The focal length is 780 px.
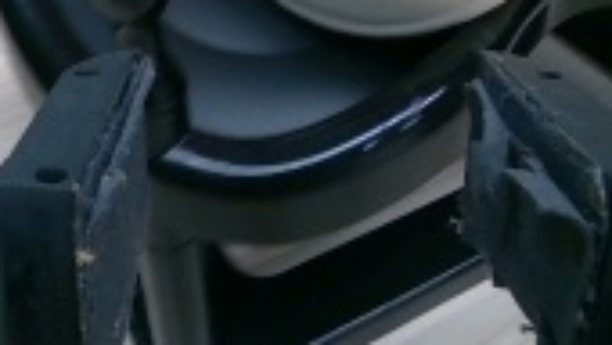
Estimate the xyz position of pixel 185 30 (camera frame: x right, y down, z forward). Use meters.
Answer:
(-0.028, -0.033, 0.180)

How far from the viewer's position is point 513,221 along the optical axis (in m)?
0.09

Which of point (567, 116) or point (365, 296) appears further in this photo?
point (365, 296)

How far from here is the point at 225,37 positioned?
0.18 meters

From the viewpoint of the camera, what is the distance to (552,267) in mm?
86

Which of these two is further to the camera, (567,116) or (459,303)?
(459,303)

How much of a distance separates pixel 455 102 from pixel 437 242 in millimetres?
104

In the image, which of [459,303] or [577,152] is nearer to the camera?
[577,152]

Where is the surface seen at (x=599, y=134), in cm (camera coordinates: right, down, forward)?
(3.1, -0.4, 8.5)

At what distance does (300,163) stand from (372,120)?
0.02 m

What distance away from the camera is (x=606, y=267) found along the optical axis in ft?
0.26

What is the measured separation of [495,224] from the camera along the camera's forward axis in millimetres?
98

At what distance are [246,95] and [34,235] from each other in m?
0.10

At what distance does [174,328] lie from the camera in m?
0.21

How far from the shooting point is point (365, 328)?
0.823ft

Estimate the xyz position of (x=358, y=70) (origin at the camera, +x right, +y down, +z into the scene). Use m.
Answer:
(0.012, -0.024, 0.180)

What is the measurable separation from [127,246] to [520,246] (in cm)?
4.4

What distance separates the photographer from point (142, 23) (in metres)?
0.14

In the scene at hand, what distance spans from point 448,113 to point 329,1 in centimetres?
3.6

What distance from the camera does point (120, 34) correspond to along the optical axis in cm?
14.2
